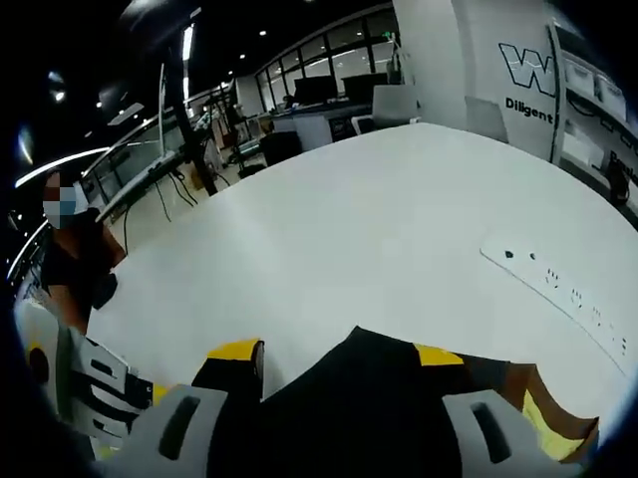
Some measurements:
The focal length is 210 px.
distance between pixel (x=423, y=111) and pixel (x=325, y=256) (meters)	2.265
pixel (x=230, y=253) distance to camera (meters)	0.232
closest to lens, pixel (x=260, y=284) or pixel (x=406, y=283)	pixel (x=406, y=283)
real distance pixel (x=258, y=209) to pixel (x=230, y=253) (meters)	0.096
pixel (x=461, y=311) observed depth (meters)	0.132
